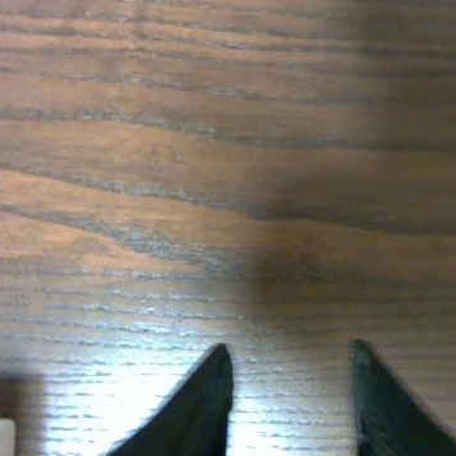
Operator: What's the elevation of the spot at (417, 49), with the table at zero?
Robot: 0.0 inches
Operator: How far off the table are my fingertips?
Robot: 1.9 inches
